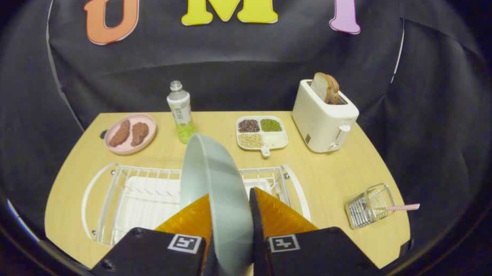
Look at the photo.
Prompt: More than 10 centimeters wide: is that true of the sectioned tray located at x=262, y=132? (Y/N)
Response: Y.

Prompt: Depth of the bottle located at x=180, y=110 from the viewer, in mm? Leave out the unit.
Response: 469

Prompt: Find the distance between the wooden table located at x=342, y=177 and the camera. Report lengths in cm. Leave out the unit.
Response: 42.2

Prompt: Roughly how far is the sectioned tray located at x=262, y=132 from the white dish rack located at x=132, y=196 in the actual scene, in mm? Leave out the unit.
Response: 459

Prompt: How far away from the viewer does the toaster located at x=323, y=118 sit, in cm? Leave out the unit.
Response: 43.4

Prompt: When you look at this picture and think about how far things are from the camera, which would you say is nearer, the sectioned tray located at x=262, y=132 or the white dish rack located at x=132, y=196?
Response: white dish rack

